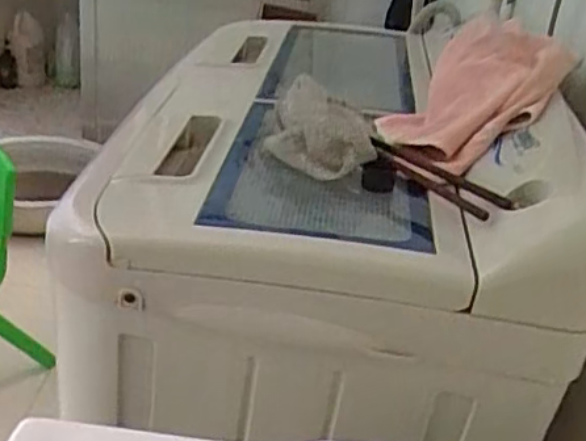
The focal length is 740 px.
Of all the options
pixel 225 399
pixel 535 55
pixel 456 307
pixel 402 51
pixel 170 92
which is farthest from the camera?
pixel 402 51

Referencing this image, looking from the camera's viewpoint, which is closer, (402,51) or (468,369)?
(468,369)

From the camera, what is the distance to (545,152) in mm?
632

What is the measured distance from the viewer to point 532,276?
531 mm

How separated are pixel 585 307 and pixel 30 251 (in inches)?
81.17

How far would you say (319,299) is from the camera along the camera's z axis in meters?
0.55

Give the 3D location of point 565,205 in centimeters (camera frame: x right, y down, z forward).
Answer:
(20.1, -1.1, 54.8)

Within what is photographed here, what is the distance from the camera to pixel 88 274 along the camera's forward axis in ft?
1.91

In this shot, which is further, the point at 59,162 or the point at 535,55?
the point at 59,162

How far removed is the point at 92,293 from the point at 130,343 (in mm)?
52

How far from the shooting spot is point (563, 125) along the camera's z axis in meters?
0.65

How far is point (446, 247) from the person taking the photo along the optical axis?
0.58m

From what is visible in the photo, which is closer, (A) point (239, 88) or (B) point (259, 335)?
(B) point (259, 335)

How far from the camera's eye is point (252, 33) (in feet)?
3.78

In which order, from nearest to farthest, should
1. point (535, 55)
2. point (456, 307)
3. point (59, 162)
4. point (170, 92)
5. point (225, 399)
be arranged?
point (456, 307)
point (225, 399)
point (535, 55)
point (170, 92)
point (59, 162)

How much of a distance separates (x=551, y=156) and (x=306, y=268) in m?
0.24

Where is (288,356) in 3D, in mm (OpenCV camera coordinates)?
(-4, 108, 585)

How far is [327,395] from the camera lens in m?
0.60

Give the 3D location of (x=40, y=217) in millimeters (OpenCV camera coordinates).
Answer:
(-778, -10, 2280)

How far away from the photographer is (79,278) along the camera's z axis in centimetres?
59.3

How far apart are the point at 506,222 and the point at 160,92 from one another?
0.56 metres

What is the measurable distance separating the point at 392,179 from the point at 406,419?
0.21 meters

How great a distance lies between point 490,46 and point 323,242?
331 mm
